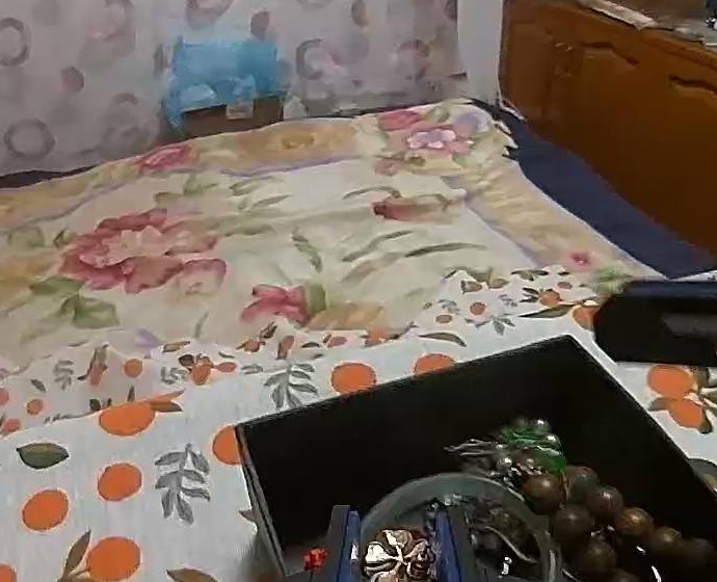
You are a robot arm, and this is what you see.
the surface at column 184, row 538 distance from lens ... 22.3 cm
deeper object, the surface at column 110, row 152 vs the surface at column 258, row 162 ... The surface at column 110, row 152
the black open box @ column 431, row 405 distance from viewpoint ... 21.9 cm
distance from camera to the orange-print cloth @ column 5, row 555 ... 21.2 cm
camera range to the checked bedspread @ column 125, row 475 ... Checked bedspread not visible
